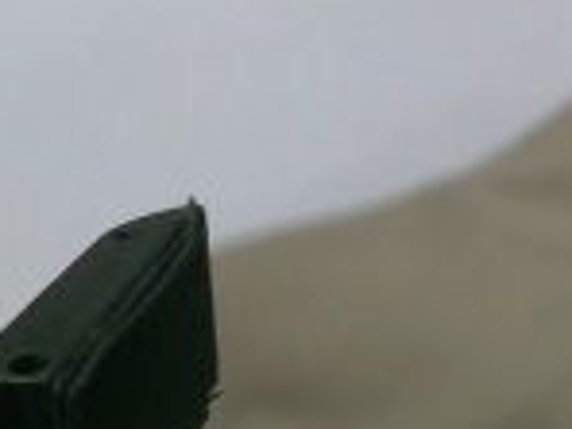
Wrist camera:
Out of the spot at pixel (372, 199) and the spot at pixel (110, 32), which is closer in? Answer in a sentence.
Weighing the spot at pixel (372, 199) against the spot at pixel (110, 32) for camera distance, the nearer is the spot at pixel (372, 199).
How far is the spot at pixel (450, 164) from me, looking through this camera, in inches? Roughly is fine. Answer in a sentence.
The photo places the spot at pixel (450, 164) at a depth of 10 inches.
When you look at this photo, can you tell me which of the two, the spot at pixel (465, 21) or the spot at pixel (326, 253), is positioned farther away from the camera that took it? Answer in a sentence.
For the spot at pixel (465, 21) versus the spot at pixel (326, 253), the deeper object is the spot at pixel (465, 21).
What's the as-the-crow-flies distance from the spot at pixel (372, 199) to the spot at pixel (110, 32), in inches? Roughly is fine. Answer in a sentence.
Measured in 3D, the distance from the spot at pixel (372, 199) to the spot at pixel (110, 32) is 5 inches.
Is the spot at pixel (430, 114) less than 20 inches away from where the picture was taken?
Yes
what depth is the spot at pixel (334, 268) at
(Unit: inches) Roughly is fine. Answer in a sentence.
The spot at pixel (334, 268) appears at a camera distance of 9 inches.
